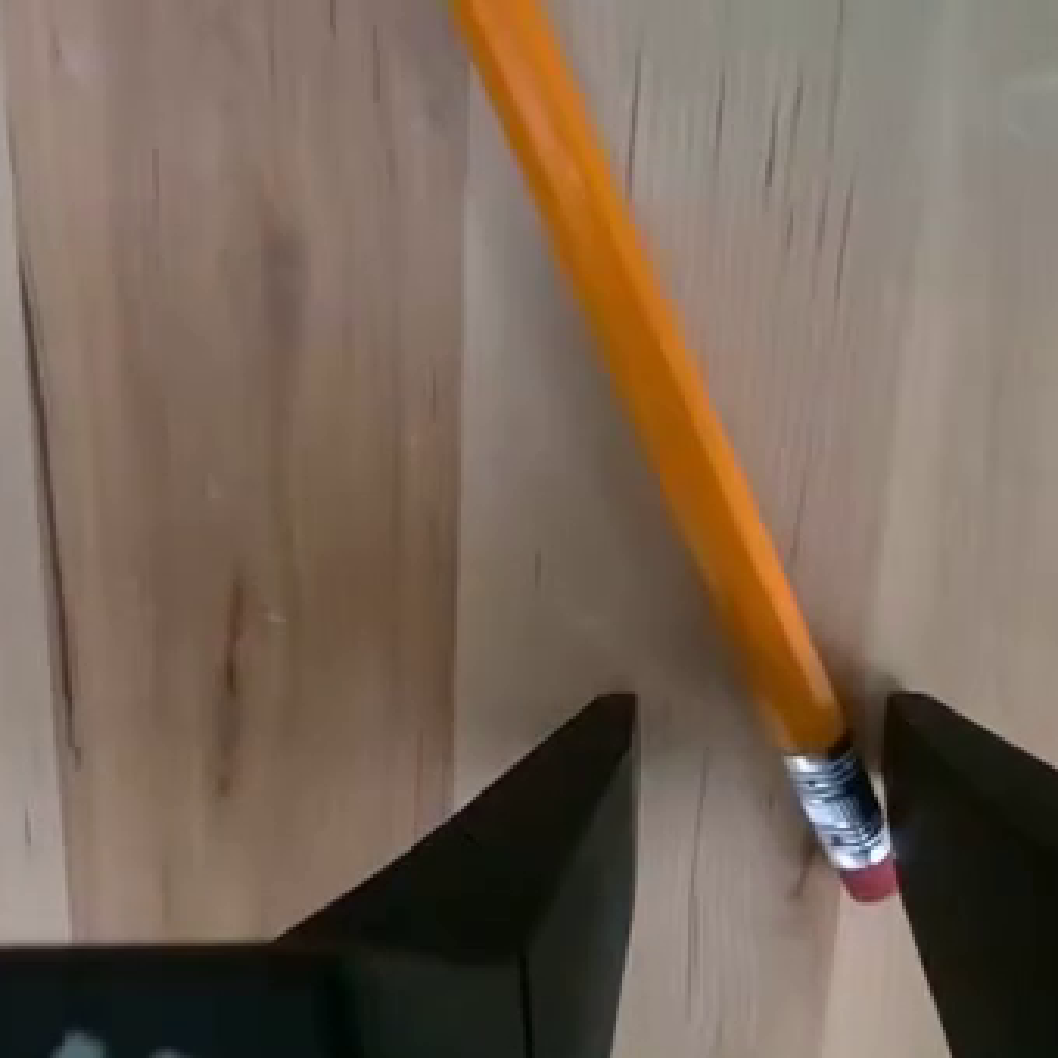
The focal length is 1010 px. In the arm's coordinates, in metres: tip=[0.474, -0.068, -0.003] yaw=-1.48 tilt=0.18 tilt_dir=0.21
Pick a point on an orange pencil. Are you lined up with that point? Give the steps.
Orange pencil: at (620, 312)
Going straight down, the gripper lands at: (777, 733)
Gap right in the picture: about -0.016 m
Gap up in the picture: about 0.044 m
Picture right, in the arm's axes = (cos(yaw), sin(yaw)) = (cos(-1.48), sin(-1.48)) = (0.091, -0.996)
Picture up, in the arm's axes = (-sin(yaw), cos(yaw)) = (0.996, 0.091)
Move = gap right * picture right + gap up * picture up = -0.016 * (0.091, -0.996) + 0.044 * (0.996, 0.091) = (0.042, 0.020) m
Goal = tip + move = (0.474, -0.068) + (0.042, 0.020) = (0.516, -0.048) m
Distance to move = sqrt(0.042^2 + 0.020^2) = 0.047 m
Lined up (within 0.02 m)? 0.047 >= 0.02, so no
